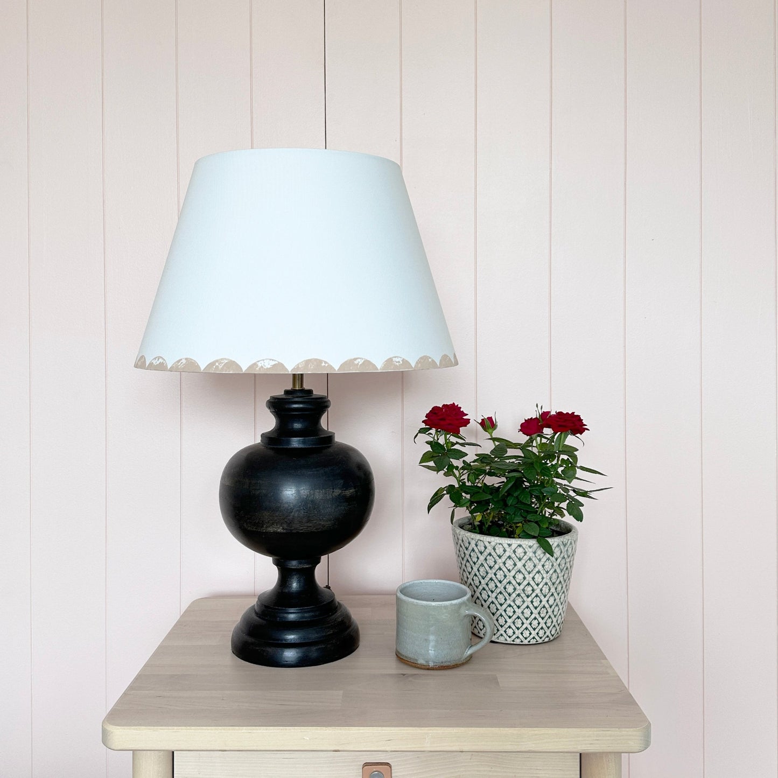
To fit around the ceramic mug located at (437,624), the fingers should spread 0.10 m.
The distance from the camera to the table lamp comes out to 1.12 m.
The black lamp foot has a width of 0.13 m.
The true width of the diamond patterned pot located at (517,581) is 0.16 m.
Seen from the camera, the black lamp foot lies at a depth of 1.23 m.
